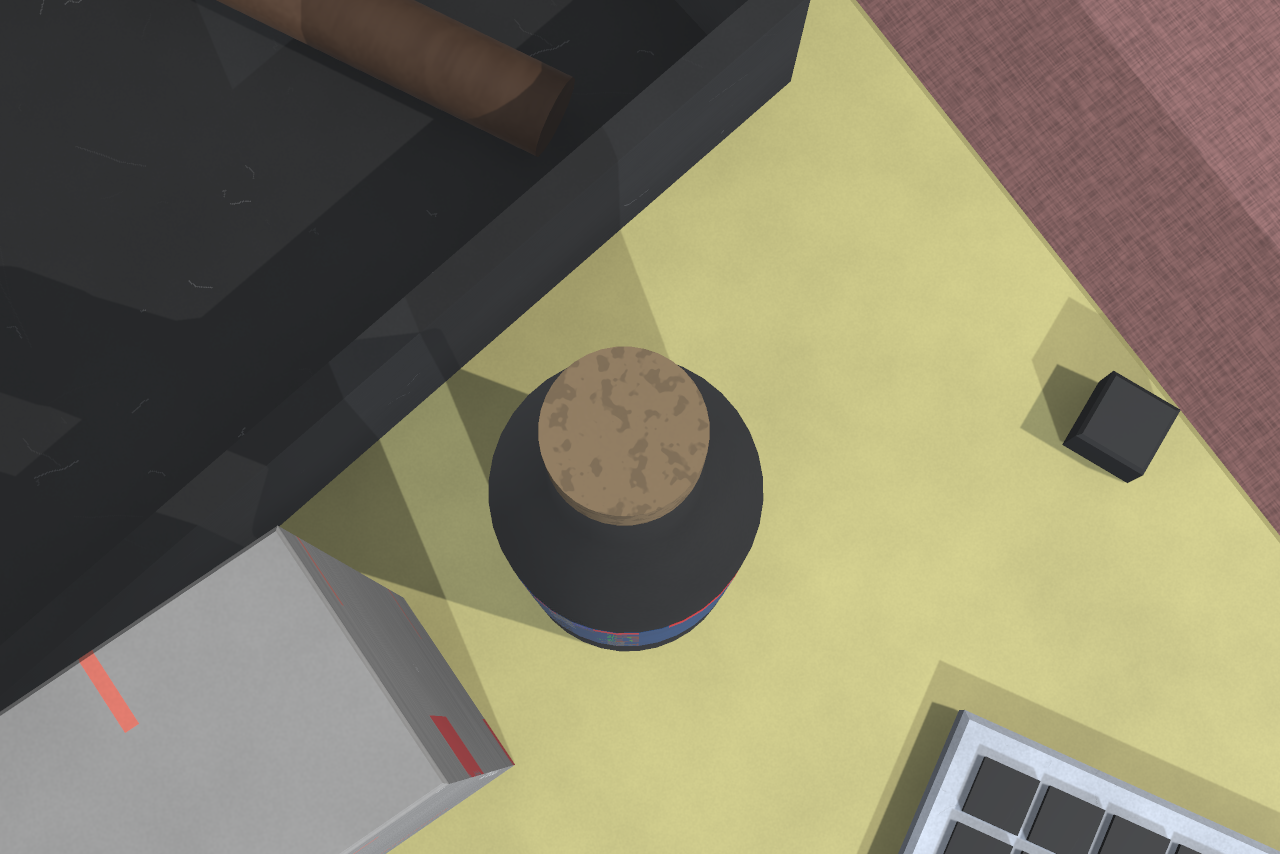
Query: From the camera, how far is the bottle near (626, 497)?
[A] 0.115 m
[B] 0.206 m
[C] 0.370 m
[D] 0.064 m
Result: C
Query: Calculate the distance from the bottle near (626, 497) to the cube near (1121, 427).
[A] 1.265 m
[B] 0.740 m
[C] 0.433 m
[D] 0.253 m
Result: D
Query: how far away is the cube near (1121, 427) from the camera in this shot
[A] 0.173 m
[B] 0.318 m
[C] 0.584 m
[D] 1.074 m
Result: C
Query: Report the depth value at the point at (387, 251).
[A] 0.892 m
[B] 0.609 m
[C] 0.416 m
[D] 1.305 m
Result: B
